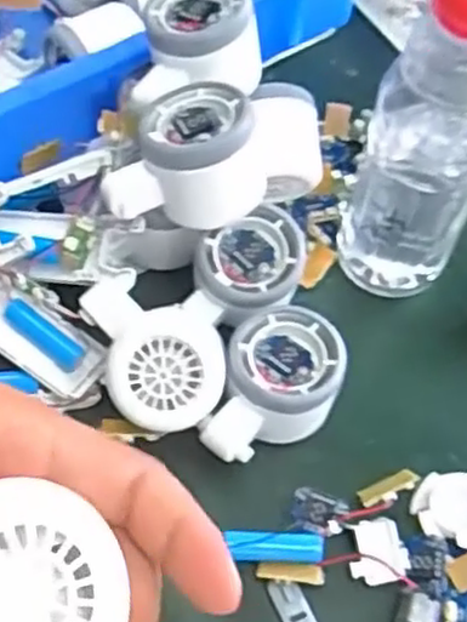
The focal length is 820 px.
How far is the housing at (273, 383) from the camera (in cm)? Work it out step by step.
Edge pixels: (299, 306), (246, 462)
Actual size ≈ 8.7 cm
Size in pixels = √((299 − 246)² + (462 − 306)²) = 165 px
Distance from the camera = focal length × actual size ÷ size in pixels = 820 × 8.7 ÷ 165 = 43.2 cm
